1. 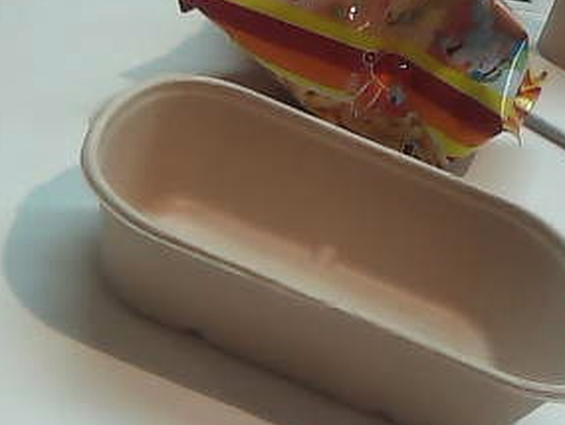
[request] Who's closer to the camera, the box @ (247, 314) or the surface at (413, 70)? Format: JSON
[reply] {"answer": "box @ (247, 314)"}
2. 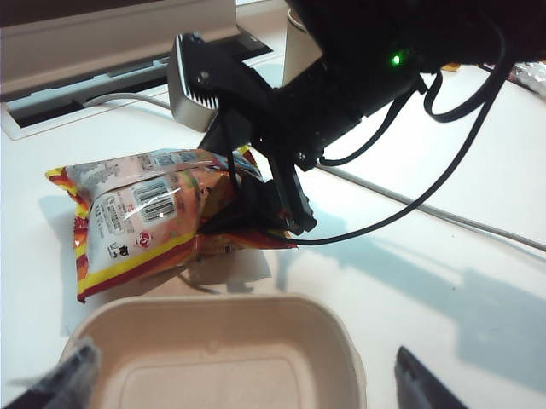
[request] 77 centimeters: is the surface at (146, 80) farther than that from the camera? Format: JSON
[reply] {"answer": false}
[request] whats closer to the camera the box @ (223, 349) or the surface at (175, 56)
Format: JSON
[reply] {"answer": "surface at (175, 56)"}
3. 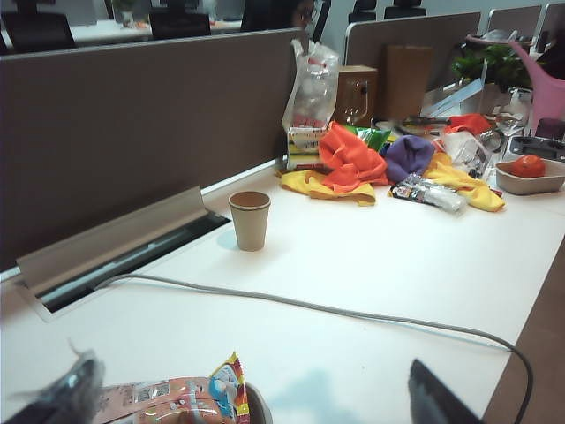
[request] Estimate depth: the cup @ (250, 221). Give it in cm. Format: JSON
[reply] {"answer_cm": 72.7}
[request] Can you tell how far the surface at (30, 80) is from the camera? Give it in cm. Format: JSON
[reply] {"answer_cm": 59.1}
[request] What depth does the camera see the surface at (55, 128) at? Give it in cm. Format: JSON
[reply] {"answer_cm": 64.1}
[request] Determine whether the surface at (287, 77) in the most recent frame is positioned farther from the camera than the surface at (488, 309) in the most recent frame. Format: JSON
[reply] {"answer": true}
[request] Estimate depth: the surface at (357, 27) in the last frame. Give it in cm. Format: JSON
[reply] {"answer_cm": 121.3}
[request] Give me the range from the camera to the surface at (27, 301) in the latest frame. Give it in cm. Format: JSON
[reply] {"answer_cm": 64.0}
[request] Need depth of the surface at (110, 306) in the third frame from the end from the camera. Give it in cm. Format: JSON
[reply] {"answer_cm": 30.5}
